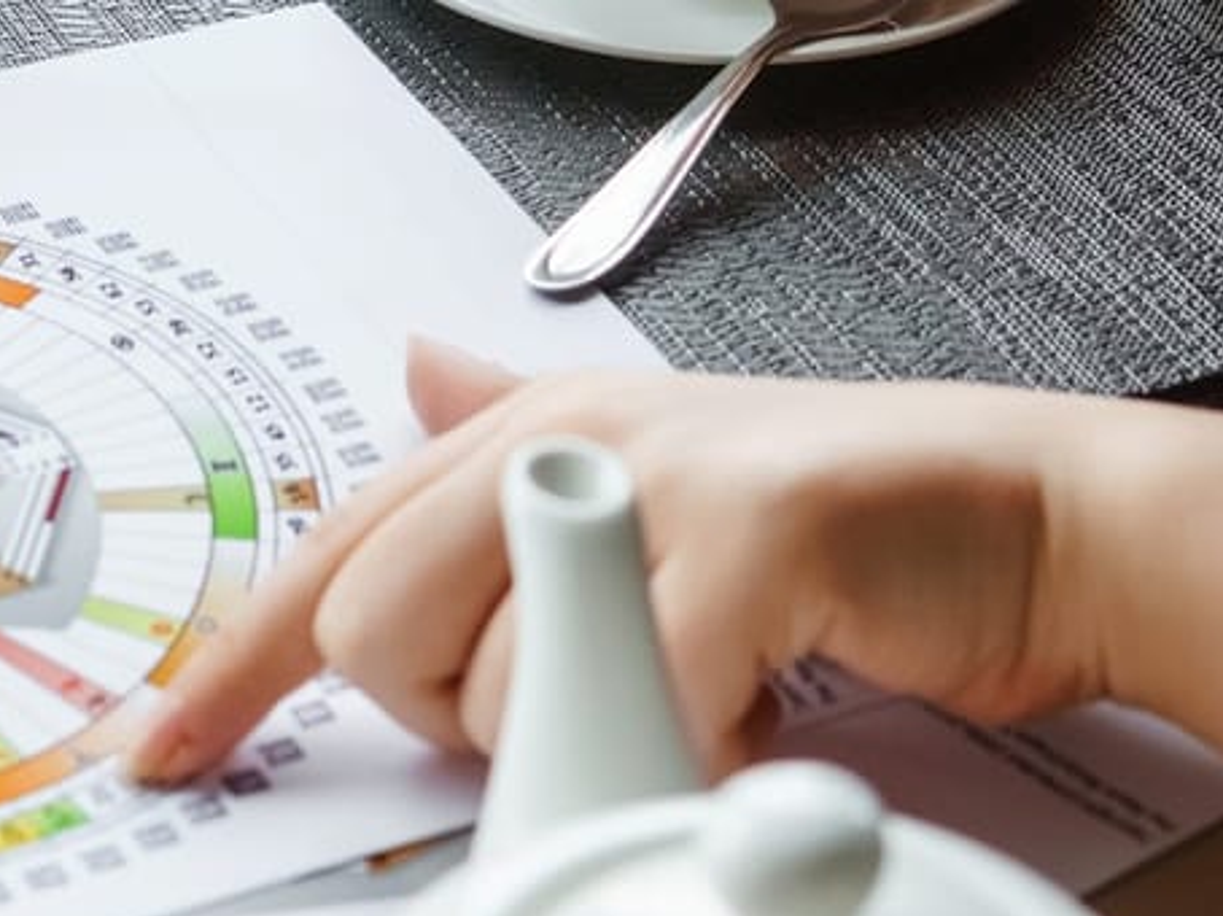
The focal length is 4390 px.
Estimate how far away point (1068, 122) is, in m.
0.776
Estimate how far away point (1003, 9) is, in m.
0.786
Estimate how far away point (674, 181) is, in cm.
74.5
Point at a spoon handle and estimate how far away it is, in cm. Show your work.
Position in the image: (645, 179)
Opposite edges: (545, 289), (785, 25)
Span in the image = √((785 - 545)² + (289 - 25)²) = 357 px
Actual span ≈ 6.0 cm
Depth = focal length · actual span / span in the image = 4390 · 6.0 / 357 = 73.8 cm
